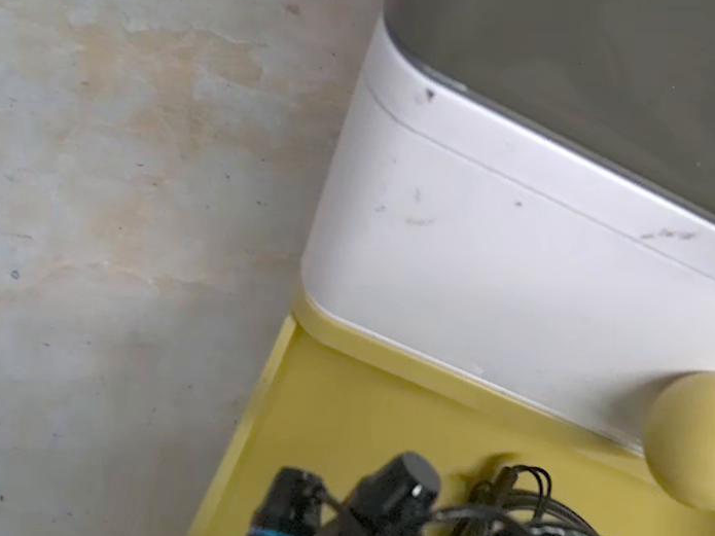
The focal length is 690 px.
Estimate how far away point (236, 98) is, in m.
0.306
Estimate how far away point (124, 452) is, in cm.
21.5
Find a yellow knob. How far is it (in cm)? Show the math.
Position in the image: (707, 433)
Opposite edges: (710, 372), (710, 509)
Apparent size = 509 − 372 = 137 px
Actual size ≈ 2.8 cm
Distance = focal length × actual size / apparent size = 690 × 2.8 / 137 = 14.1 cm
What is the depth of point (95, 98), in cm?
27.8
